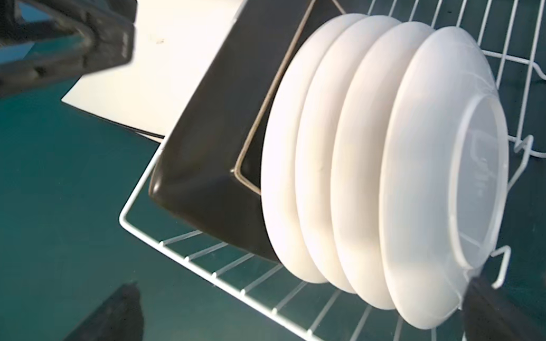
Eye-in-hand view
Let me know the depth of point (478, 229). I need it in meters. 0.240 m
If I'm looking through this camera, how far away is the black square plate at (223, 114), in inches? 8.2 in
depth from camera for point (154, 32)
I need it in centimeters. 52.9 cm
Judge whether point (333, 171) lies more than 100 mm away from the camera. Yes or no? yes
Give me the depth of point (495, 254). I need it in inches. 12.5 in
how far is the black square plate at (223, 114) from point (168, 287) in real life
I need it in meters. 0.265 m
